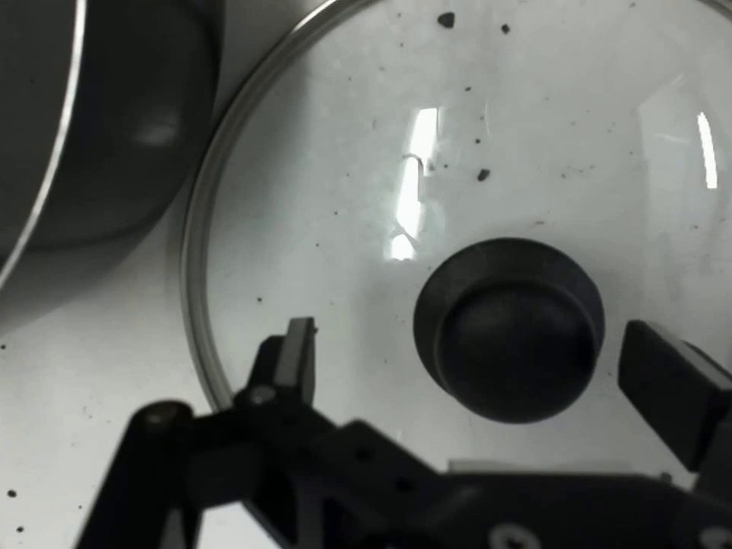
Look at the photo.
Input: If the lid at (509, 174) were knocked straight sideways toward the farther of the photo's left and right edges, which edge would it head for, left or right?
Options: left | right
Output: left
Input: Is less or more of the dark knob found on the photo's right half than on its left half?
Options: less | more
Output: more
